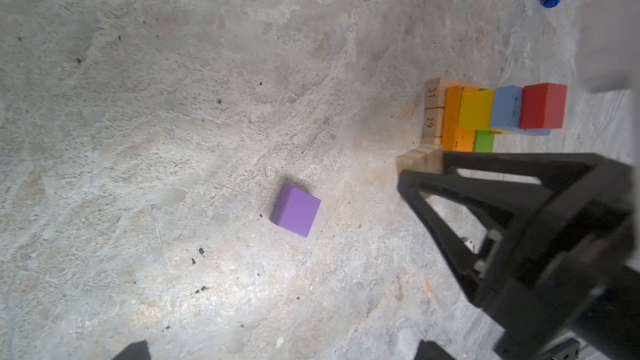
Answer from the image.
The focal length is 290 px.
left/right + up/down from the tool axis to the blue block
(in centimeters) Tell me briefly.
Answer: The offset is 17.7 centimeters right and 4.2 centimeters up.
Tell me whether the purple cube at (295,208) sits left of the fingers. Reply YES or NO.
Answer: NO
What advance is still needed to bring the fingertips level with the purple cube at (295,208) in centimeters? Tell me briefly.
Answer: About 13.0 centimeters along the axis.
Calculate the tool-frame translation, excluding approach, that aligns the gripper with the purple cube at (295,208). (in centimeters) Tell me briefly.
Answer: You'd move 1.2 centimeters right and 2.3 centimeters down.
